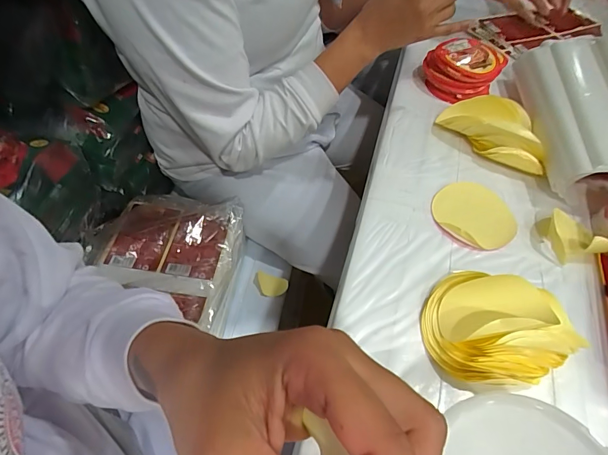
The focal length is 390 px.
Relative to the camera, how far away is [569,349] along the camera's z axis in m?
0.323

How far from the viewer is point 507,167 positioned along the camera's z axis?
0.514m

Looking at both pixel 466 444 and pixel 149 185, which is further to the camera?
pixel 149 185

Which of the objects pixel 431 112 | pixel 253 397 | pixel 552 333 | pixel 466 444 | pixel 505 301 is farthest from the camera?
pixel 431 112

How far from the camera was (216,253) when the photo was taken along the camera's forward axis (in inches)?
21.89

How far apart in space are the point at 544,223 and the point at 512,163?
94mm

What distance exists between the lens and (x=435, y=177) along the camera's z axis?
1.623ft

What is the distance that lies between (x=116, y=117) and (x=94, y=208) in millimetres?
153

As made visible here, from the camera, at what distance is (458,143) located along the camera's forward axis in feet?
1.764

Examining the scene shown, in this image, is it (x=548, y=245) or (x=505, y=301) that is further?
(x=548, y=245)

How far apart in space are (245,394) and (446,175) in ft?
1.386

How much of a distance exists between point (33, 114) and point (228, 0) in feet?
1.225

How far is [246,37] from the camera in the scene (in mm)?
509

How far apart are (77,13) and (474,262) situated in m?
0.584

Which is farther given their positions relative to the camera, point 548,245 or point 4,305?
point 548,245

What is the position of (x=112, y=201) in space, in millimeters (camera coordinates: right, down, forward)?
(-333, -46, 683)

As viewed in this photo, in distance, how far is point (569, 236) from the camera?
0.450 m

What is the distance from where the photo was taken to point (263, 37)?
1.697ft

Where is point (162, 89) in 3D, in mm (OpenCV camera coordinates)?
(-164, -160, 454)

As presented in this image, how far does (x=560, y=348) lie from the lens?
1.052 ft

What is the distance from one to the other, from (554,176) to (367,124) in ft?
1.432

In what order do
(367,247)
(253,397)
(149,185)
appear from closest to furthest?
1. (253,397)
2. (367,247)
3. (149,185)

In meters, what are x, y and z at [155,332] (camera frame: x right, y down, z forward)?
(-0.083, 0.058, 0.219)
